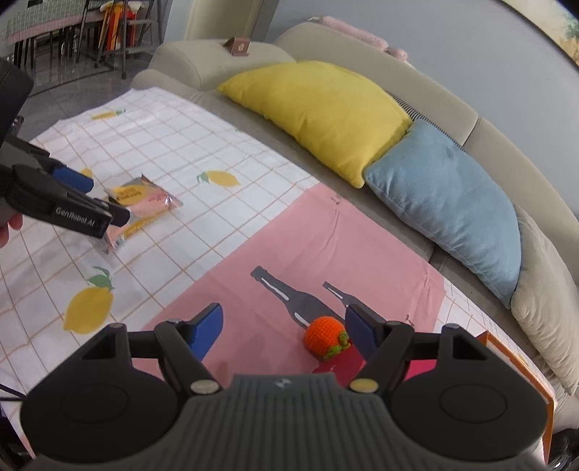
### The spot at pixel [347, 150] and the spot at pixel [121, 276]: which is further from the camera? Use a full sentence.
Between the spot at pixel [347, 150] and the spot at pixel [121, 276], the object deeper in the scene is the spot at pixel [347, 150].

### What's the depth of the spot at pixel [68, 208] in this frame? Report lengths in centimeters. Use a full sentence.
The picture puts the spot at pixel [68, 208] at a depth of 14 cm.

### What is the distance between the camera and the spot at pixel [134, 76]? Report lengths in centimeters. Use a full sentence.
The spot at pixel [134, 76] has a depth from the camera of 158 cm.

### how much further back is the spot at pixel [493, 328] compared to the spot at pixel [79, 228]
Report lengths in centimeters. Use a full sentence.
Behind the spot at pixel [79, 228], at a greater camera distance, sits the spot at pixel [493, 328], by 24 cm.

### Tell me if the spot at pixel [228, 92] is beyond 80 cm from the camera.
no

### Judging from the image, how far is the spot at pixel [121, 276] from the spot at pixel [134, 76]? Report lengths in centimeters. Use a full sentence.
The estimated distance from the spot at pixel [134, 76] to the spot at pixel [121, 276] is 213 cm.

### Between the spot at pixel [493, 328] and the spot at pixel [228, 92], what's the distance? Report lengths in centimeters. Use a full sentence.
The vector from the spot at pixel [493, 328] to the spot at pixel [228, 92] has a length of 81 cm.

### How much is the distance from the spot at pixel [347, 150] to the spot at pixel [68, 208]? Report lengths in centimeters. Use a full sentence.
The real-world distance between the spot at pixel [347, 150] and the spot at pixel [68, 208] is approximately 48 cm.

